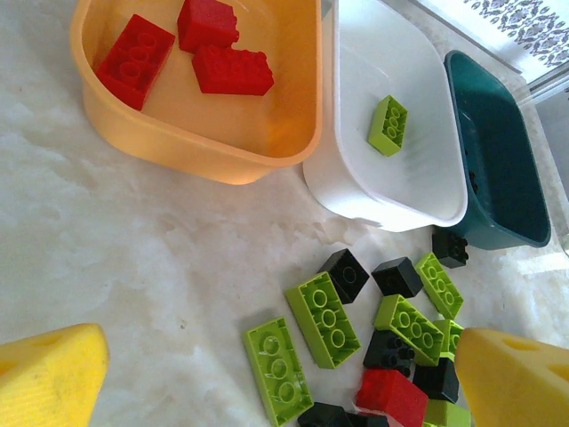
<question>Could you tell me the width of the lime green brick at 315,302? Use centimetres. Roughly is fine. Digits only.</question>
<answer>4</answer>
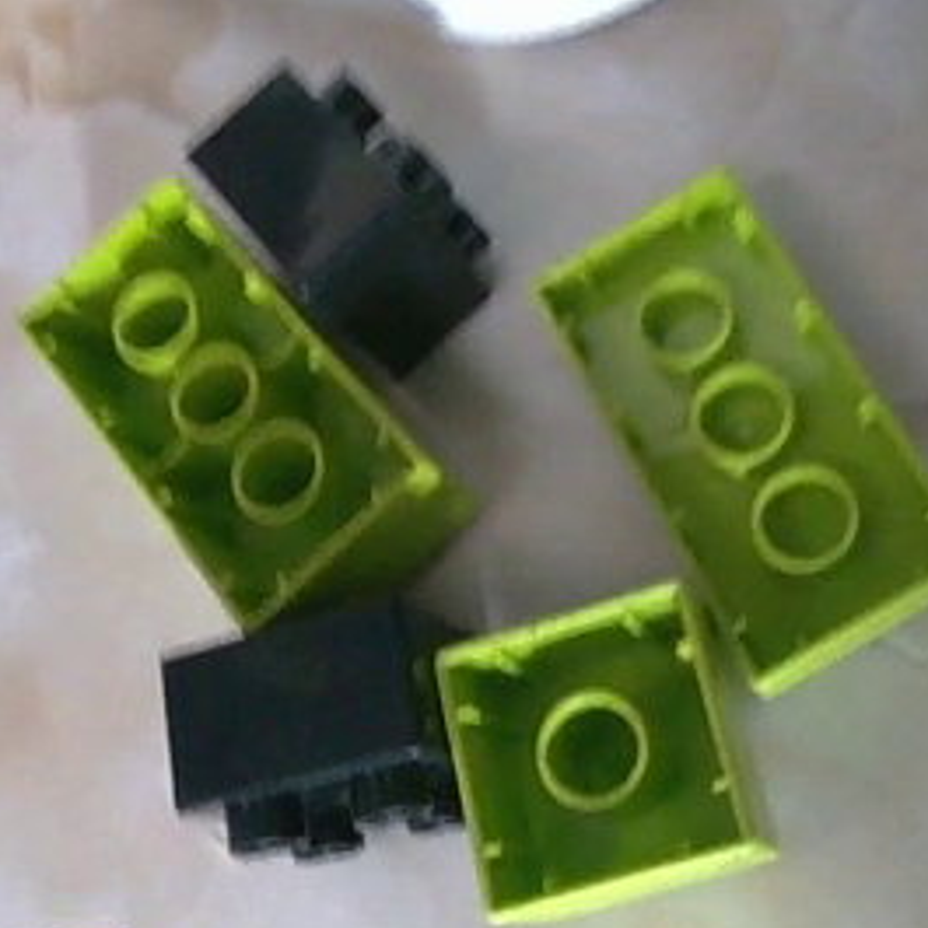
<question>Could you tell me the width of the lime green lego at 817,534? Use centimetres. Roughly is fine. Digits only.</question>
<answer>3</answer>
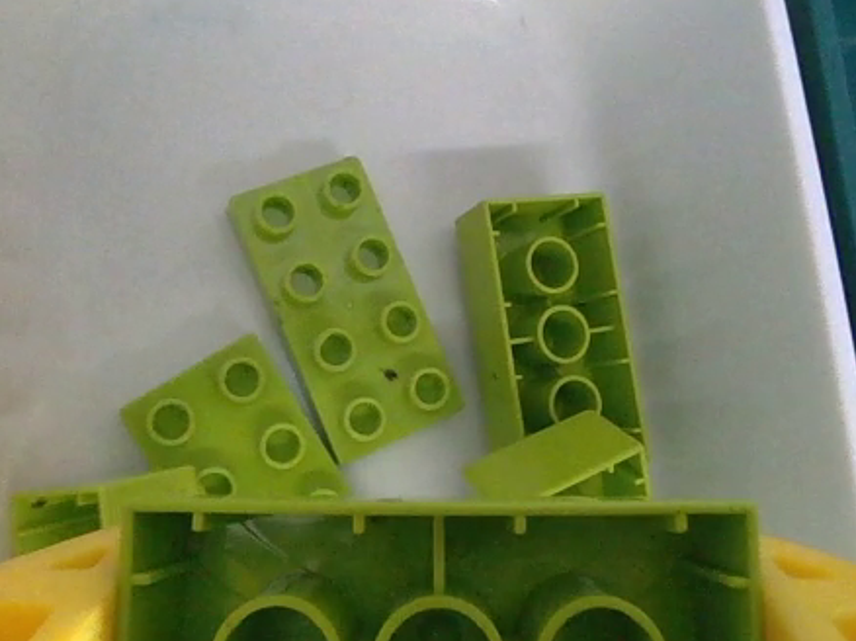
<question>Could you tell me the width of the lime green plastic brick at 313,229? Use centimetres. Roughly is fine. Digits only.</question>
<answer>3</answer>
